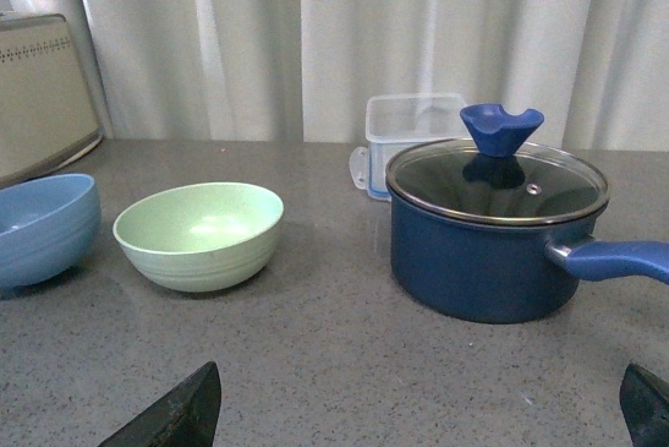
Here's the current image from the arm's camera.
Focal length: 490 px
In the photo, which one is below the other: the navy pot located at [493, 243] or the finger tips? the finger tips
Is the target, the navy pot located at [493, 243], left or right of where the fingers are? right
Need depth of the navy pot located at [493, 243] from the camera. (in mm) 321
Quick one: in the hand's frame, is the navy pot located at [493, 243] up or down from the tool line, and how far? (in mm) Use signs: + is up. -78
